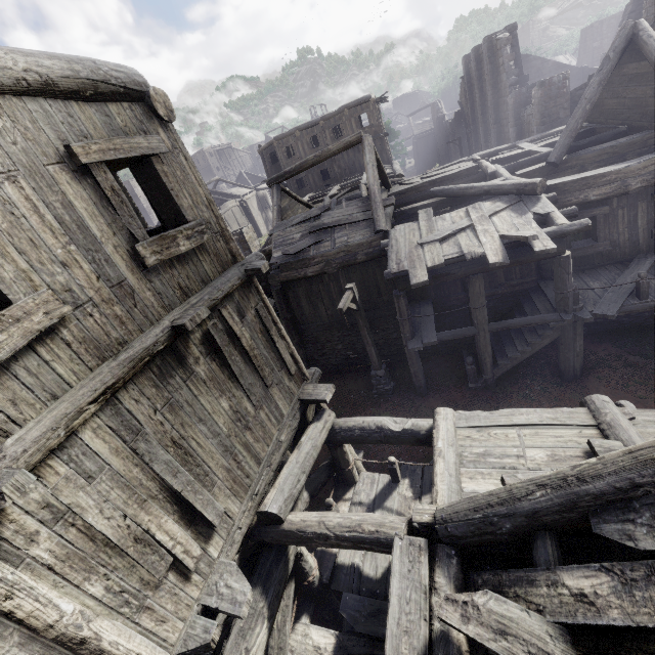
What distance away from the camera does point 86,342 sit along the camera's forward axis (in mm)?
3314

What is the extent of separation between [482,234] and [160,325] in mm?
8678

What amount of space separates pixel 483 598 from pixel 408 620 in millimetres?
813

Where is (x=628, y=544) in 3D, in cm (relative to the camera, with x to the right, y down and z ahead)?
(215, 155, 234)

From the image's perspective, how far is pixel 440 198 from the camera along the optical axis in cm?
1312

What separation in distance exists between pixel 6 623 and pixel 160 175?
468cm

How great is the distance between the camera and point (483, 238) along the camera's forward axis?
9.09 m

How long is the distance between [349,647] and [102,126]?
8.38 m

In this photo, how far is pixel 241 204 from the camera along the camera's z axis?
142 feet

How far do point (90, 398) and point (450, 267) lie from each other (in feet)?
29.8

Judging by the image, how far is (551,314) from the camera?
32.2 feet

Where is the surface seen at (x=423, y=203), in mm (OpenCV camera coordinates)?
(3890, -5055, 13312)

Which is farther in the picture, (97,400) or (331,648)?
(331,648)

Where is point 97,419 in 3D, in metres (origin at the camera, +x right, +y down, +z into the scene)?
(-2.28, 0.91, 3.25)

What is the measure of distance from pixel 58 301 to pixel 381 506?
23.7 feet

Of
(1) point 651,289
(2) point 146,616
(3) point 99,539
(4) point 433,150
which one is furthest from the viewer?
(4) point 433,150

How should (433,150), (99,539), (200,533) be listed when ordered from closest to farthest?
(99,539)
(200,533)
(433,150)

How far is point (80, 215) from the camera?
3.44 meters

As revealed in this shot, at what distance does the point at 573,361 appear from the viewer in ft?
33.8

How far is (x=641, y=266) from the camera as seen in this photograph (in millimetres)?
9961

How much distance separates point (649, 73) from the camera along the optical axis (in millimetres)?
10602

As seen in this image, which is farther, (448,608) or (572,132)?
(572,132)

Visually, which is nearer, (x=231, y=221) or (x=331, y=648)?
(x=331, y=648)
